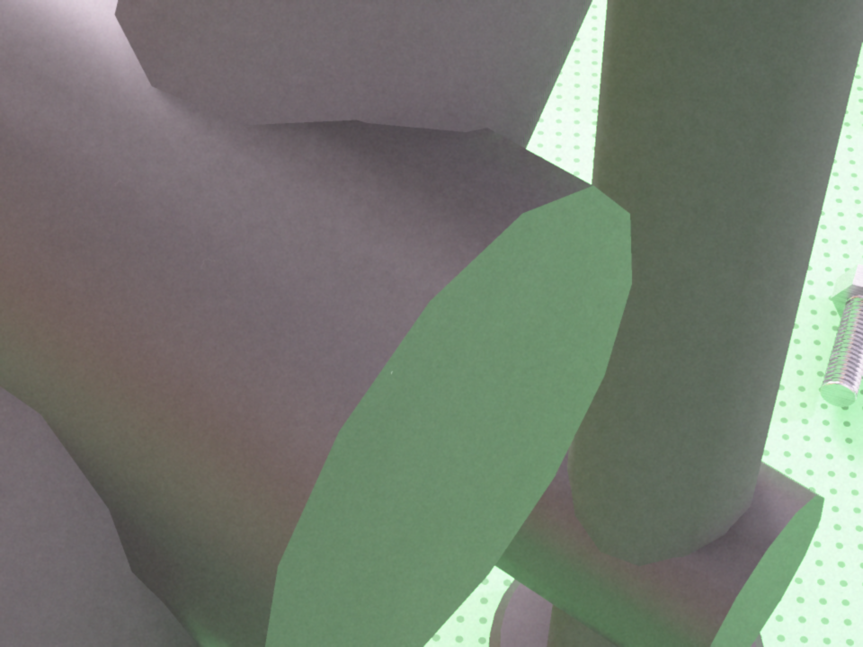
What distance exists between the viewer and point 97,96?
0.704ft

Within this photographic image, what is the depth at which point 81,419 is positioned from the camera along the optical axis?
0.683ft

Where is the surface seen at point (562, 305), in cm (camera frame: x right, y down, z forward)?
(1.7, -0.2, 23.0)

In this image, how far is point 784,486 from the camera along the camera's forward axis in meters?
0.564

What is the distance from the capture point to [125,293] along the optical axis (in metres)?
0.204

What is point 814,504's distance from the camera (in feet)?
1.872

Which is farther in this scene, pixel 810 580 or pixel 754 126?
pixel 810 580

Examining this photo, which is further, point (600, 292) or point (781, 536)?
point (781, 536)

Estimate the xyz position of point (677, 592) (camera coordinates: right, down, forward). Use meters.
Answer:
(0.076, 0.083, 0.549)

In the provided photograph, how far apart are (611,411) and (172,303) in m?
0.311

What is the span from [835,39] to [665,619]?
8.98 inches

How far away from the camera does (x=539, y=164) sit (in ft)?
0.716

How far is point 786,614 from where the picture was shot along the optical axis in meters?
0.701

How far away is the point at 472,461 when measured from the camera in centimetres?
23.1

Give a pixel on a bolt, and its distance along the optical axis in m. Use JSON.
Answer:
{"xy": [846, 341], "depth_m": 0.768}

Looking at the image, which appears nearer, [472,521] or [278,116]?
[278,116]

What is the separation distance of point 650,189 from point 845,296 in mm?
388

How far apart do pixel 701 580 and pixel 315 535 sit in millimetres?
361
